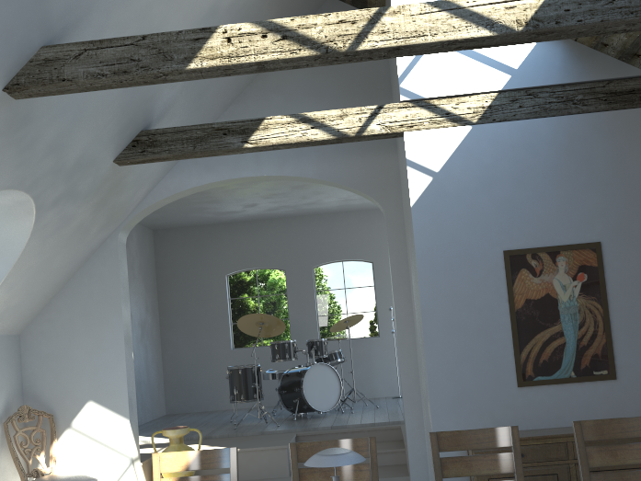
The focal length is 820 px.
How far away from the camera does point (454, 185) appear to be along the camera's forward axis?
638cm

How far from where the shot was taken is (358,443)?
14.1ft

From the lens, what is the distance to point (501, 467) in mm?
4218

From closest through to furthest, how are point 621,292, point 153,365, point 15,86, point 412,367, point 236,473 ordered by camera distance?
point 236,473
point 15,86
point 621,292
point 412,367
point 153,365

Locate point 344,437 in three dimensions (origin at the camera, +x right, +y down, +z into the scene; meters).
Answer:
(0.27, 2.21, 9.08)

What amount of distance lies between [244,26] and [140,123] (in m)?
2.19

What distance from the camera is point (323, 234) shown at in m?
12.9

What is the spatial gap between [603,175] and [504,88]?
1015mm

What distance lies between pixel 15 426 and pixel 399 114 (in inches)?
172

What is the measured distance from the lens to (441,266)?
632 cm

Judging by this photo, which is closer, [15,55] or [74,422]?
[15,55]

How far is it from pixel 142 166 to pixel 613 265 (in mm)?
4016

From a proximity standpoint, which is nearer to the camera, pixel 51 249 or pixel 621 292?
pixel 621 292

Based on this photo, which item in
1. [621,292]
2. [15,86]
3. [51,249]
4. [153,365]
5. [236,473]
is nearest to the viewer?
[236,473]

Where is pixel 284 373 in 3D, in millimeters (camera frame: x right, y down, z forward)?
(-474, 1761, 10713)

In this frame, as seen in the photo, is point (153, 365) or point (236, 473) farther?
point (153, 365)

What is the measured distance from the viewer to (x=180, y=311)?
1291 centimetres

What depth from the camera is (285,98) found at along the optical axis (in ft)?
25.8

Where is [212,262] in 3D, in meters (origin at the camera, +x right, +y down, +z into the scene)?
(-1.71, 0.35, 12.96)

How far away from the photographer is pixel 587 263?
20.5ft

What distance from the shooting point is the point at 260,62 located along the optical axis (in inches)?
180

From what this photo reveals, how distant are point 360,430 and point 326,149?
3.28 m

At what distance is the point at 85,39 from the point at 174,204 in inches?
236
